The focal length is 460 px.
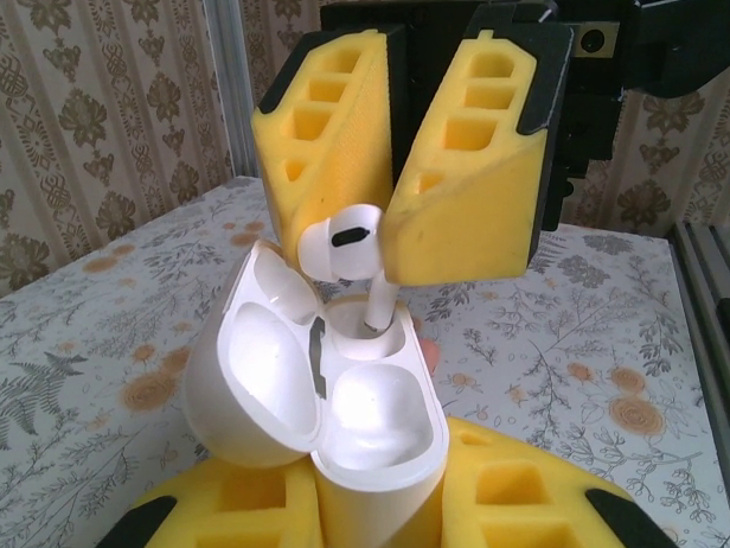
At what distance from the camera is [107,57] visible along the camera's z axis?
60.8cm

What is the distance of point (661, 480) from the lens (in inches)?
12.22

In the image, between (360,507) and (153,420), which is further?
(153,420)

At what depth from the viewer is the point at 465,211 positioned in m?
0.088

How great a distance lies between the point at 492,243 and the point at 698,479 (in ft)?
1.081

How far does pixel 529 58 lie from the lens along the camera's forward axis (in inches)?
4.02

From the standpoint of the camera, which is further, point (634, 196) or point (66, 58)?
point (634, 196)

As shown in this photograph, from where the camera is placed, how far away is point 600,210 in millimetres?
686

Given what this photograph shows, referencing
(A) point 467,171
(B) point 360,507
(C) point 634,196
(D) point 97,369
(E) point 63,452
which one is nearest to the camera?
(B) point 360,507

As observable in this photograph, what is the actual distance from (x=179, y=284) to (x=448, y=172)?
1.687 ft

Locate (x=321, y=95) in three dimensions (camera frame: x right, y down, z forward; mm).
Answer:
(-11, -45, 115)

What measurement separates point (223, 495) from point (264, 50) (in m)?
0.834

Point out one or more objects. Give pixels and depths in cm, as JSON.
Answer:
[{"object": "charging case", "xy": [373, 432], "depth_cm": 7.3}]

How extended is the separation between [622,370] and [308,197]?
40.2cm

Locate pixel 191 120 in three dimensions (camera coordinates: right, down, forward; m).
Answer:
(-0.288, -0.255, 0.765)

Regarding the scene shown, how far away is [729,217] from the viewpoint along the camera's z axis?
24.52 inches

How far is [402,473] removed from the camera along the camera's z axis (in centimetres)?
6.2

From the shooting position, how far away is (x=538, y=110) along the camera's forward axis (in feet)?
0.302
